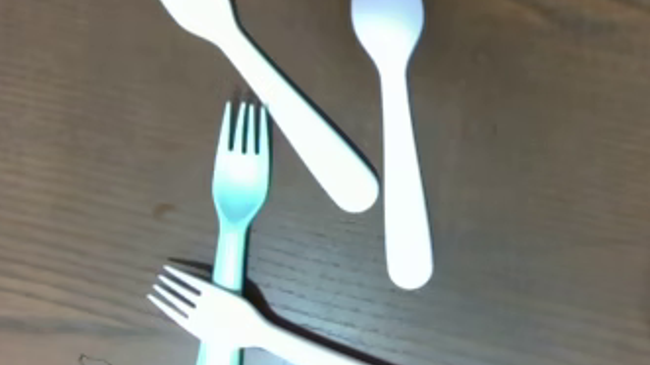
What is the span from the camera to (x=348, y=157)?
11.98 inches

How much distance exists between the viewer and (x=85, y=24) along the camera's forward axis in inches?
12.47

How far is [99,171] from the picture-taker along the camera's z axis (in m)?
0.32

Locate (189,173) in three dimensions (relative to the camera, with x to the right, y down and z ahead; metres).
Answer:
(-0.063, -0.004, 0.316)

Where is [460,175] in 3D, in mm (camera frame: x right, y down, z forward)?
(66, -3, 304)

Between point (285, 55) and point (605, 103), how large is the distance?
0.513 ft

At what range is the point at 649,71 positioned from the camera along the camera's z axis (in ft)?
0.96

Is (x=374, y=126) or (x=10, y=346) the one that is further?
(x=10, y=346)

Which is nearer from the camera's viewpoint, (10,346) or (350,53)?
(350,53)

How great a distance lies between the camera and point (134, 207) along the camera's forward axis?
32.0cm

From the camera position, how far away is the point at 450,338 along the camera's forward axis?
0.31 metres

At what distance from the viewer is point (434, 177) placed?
1.002ft

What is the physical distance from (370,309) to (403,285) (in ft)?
0.07

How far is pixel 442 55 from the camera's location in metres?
0.30

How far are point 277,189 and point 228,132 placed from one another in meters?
0.04

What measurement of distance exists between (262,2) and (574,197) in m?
0.18

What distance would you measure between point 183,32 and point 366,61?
0.09m

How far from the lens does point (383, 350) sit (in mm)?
312

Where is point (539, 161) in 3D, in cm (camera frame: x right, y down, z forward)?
(10.4, -1.0, 30.0)

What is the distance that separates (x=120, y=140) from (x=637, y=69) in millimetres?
251

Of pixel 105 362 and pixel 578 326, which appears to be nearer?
pixel 578 326
